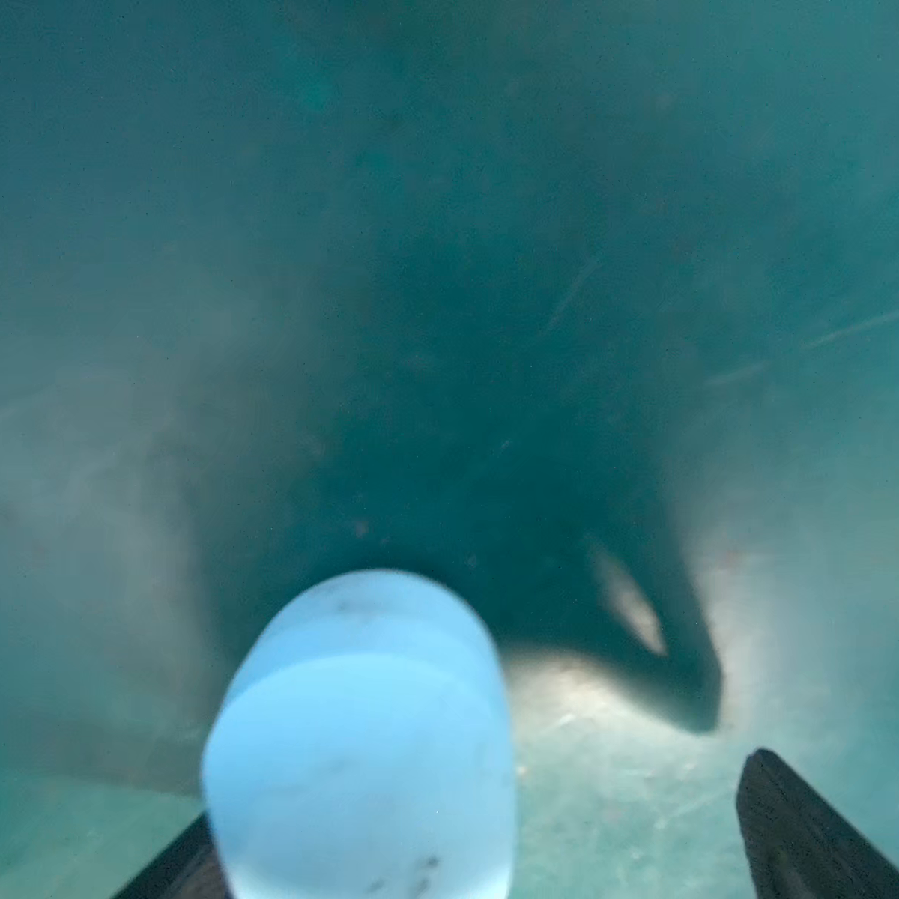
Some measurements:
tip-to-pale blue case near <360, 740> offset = 1.6 centimeters to the left, 3.9 centimeters up and 2.4 centimeters back.
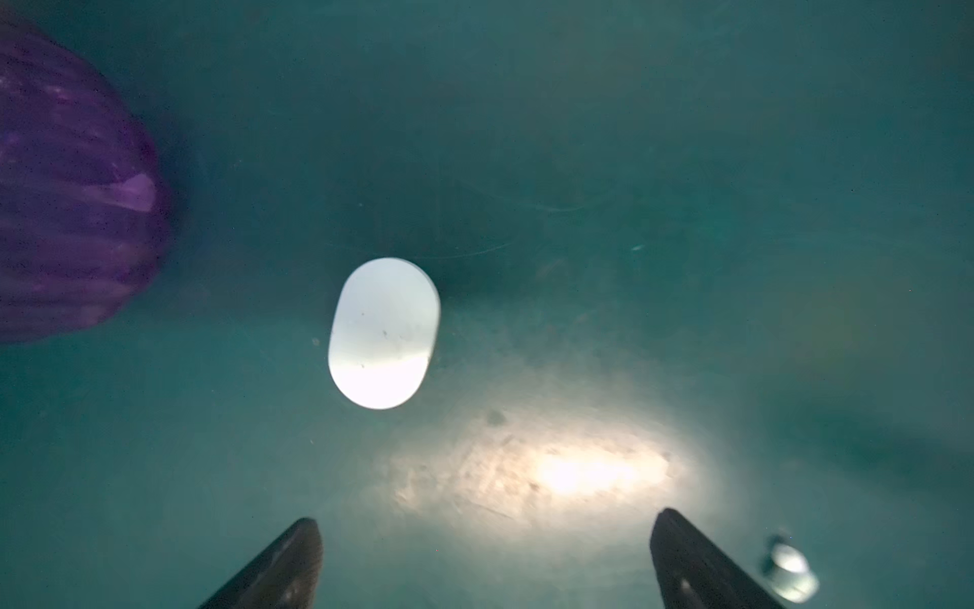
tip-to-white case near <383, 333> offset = 4.0 centimeters to the left, 2.3 centimeters up and 6.4 centimeters forward.
